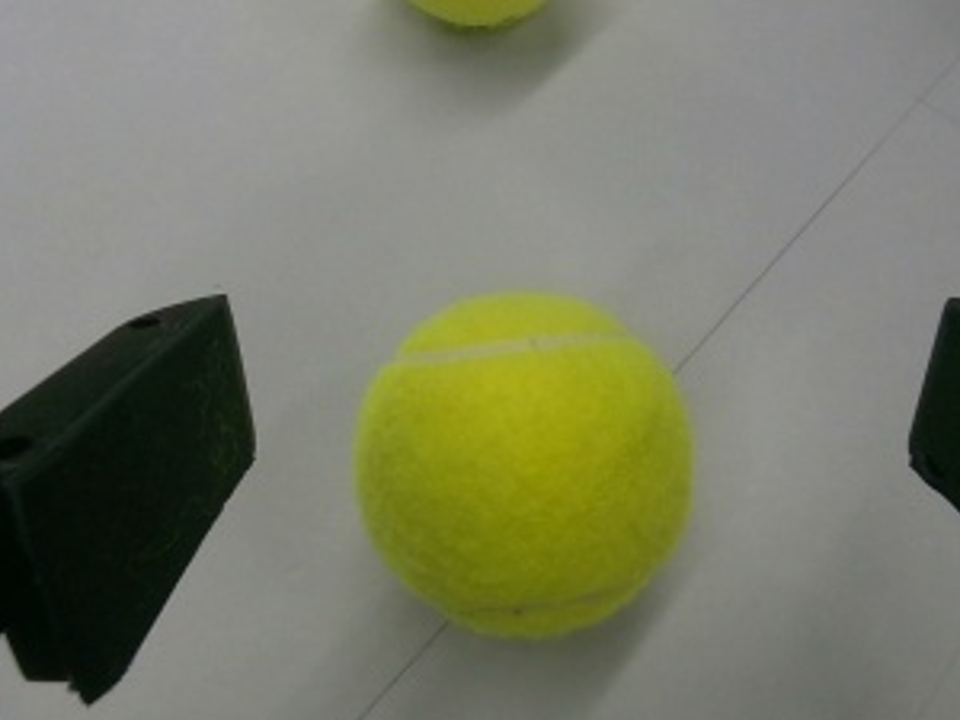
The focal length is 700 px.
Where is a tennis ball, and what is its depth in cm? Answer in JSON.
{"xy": [526, 456], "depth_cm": 10.7}
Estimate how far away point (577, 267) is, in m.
0.190
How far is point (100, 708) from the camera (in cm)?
14.5
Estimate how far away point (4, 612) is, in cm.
5.8
